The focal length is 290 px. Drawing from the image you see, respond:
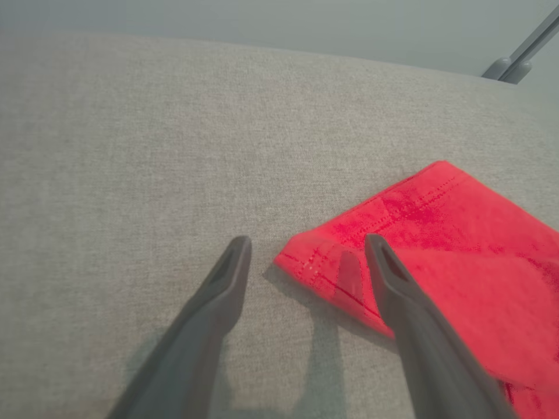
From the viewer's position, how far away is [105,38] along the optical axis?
212 millimetres

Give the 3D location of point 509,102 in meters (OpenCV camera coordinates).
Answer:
(0.233, -0.110, 0.265)

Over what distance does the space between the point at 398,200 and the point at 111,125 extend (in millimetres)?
165

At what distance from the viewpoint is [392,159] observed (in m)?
0.189

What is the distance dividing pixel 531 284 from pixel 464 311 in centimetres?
5.0

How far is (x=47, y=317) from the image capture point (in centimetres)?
11.6

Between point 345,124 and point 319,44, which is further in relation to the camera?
point 319,44

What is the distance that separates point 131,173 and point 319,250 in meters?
0.104

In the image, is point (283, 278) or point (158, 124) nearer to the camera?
point (283, 278)

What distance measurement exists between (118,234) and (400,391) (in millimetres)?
146

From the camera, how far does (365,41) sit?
52.0 cm

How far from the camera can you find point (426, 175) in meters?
0.161

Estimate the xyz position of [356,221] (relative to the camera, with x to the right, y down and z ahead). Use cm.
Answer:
(4.2, 0.7, 15.2)

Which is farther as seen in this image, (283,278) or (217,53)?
(217,53)

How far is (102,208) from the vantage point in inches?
5.57

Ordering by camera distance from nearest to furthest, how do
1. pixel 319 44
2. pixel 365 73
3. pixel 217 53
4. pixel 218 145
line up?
pixel 218 145
pixel 217 53
pixel 365 73
pixel 319 44

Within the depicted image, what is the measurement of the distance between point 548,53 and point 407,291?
830 millimetres

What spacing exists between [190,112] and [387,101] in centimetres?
14.9

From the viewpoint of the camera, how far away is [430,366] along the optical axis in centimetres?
5.6

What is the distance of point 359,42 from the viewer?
523 mm

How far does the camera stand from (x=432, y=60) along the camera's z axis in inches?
22.17

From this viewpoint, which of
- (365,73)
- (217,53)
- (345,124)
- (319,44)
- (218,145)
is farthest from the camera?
(319,44)

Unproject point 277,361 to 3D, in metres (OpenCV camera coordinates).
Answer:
(-0.001, 0.065, 0.119)
